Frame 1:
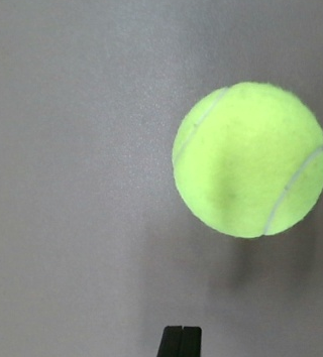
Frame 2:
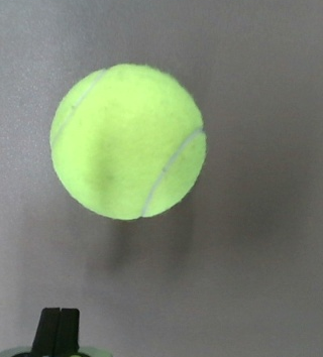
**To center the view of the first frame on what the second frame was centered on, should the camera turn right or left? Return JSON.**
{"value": "right"}

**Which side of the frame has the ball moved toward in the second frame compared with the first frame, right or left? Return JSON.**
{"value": "left"}

